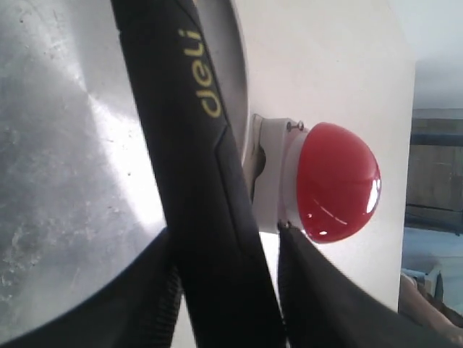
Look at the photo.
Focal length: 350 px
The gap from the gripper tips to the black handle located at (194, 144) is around 47mm.
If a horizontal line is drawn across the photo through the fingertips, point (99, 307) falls below it.
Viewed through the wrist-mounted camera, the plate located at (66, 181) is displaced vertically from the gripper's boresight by 14mm up.
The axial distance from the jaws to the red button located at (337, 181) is 113mm.
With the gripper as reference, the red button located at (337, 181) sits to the right.
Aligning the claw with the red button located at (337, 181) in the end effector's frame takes 69mm right and 25mm down.
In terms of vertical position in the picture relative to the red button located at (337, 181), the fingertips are further down.
